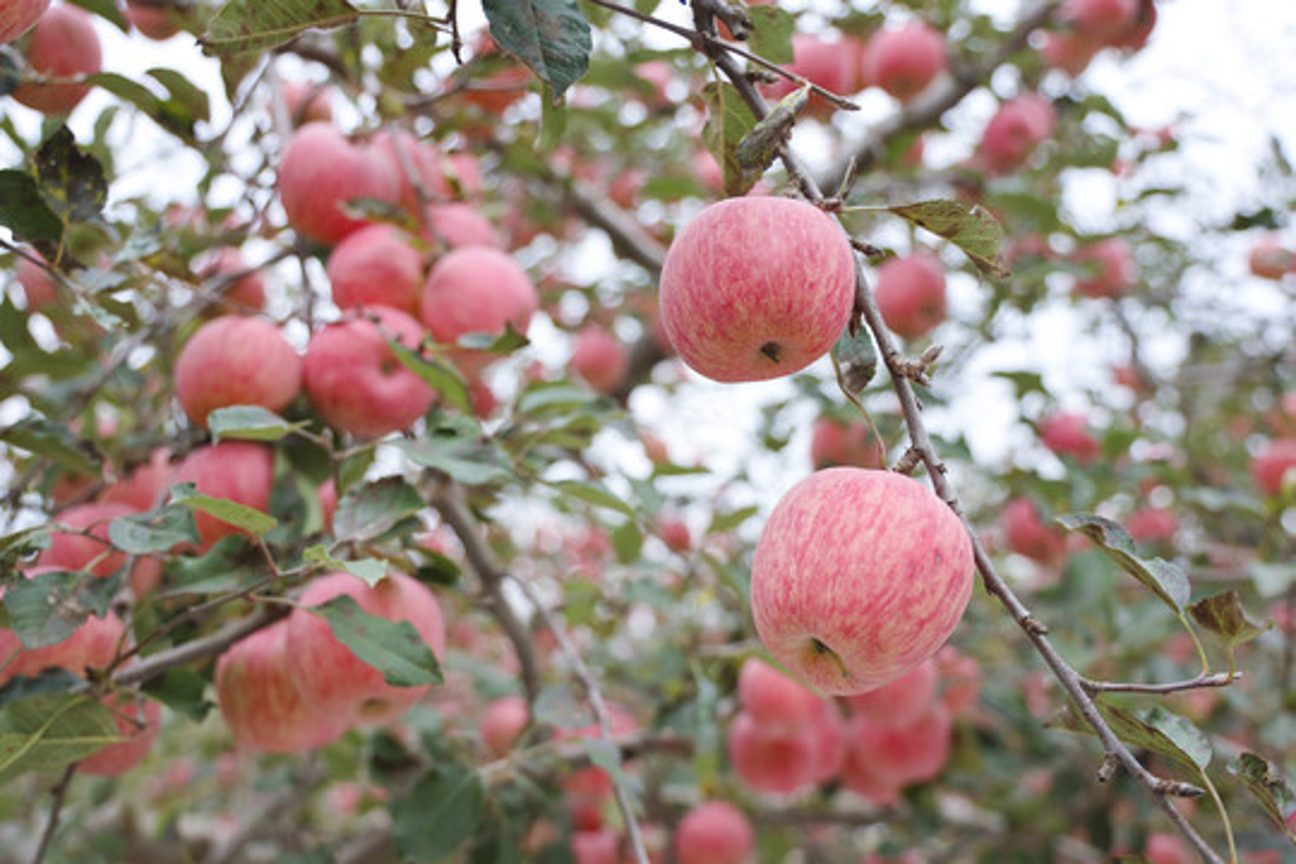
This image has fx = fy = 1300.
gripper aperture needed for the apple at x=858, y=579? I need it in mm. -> Probably around 84 millimeters.
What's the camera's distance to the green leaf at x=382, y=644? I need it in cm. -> Close to 63.0 centimeters.
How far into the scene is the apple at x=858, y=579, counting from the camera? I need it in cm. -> 50.1 centimeters, roughly.
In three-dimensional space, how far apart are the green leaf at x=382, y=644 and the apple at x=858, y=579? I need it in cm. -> I get 25.1 centimeters.
